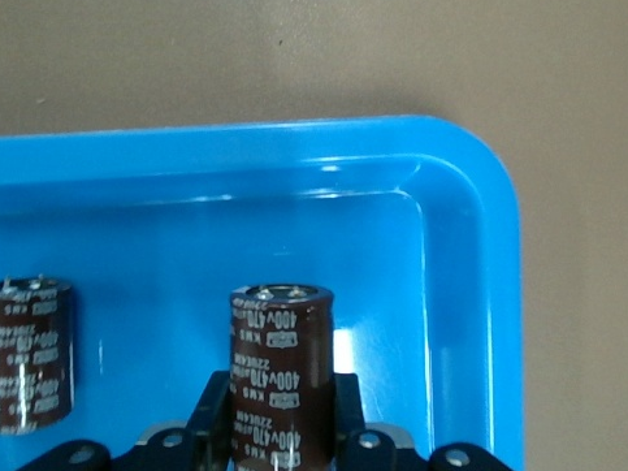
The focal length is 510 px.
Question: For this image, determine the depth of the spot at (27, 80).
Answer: 179 mm

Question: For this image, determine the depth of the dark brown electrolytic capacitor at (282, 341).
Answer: 130 mm

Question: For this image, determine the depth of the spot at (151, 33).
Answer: 182 mm

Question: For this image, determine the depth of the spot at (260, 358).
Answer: 131 mm

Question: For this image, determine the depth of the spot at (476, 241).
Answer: 172 mm

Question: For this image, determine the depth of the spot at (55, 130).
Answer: 182 mm

